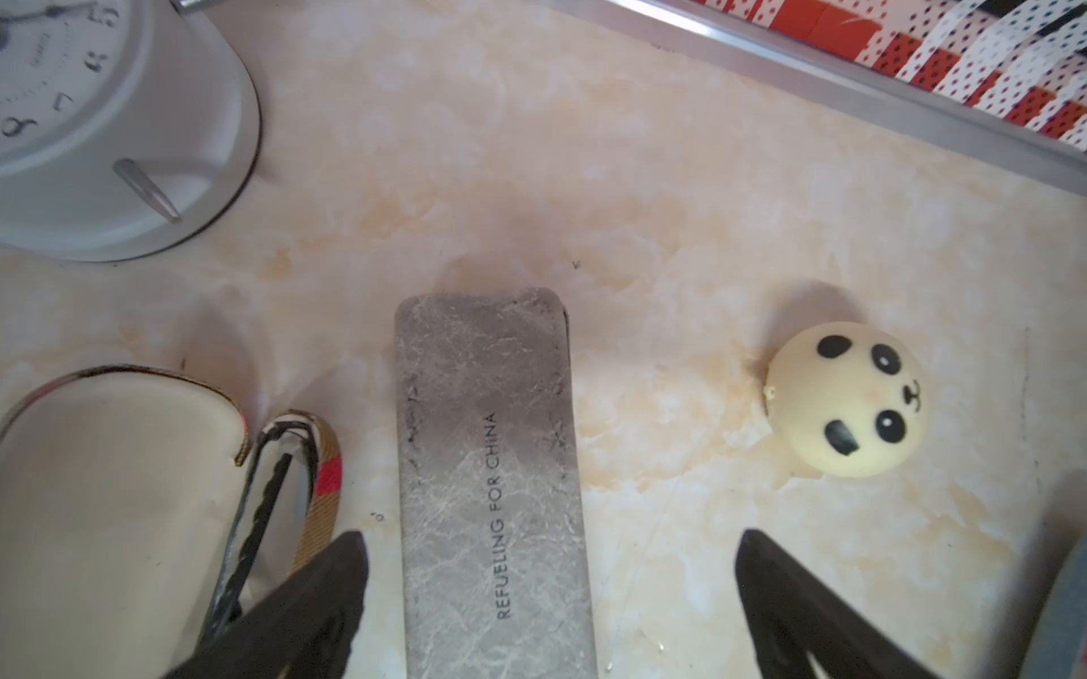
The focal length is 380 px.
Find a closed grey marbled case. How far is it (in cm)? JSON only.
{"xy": [488, 471], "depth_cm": 14.0}
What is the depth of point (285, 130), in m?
0.176
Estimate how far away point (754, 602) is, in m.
0.087
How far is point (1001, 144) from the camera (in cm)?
26.5
